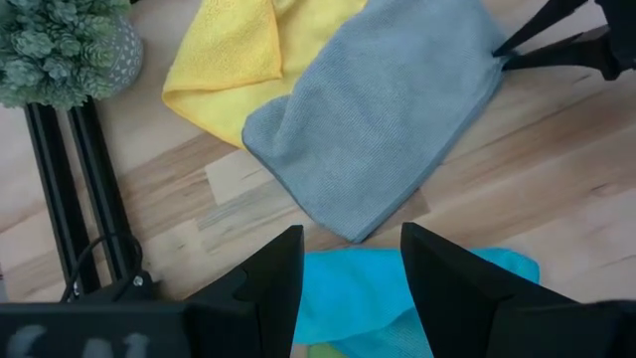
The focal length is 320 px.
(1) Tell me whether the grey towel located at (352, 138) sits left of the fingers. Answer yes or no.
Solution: no
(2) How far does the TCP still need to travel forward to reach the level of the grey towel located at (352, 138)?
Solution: Roughly 17.5 cm.
